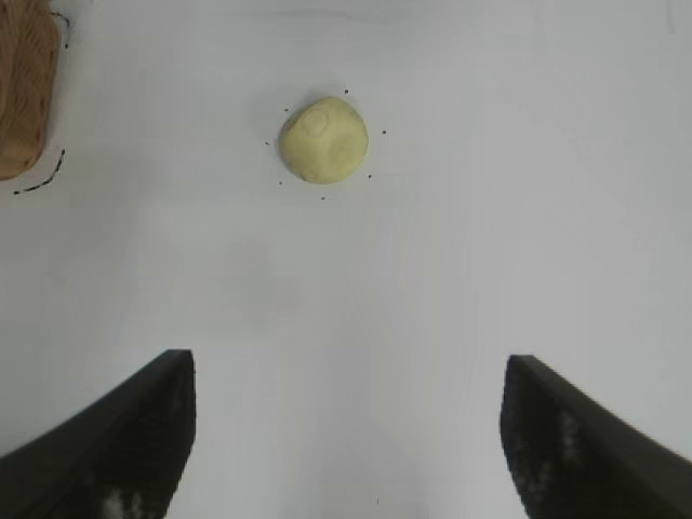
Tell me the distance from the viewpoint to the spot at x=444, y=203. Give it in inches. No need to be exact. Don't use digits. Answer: Sixteen inches
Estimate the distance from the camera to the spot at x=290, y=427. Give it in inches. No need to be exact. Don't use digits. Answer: Fifteen inches
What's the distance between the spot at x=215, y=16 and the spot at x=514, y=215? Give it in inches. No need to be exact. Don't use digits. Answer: Eleven inches
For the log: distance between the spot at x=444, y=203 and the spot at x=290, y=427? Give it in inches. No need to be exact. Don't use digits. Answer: Seven inches
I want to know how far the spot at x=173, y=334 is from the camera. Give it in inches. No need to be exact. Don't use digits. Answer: Fifteen inches
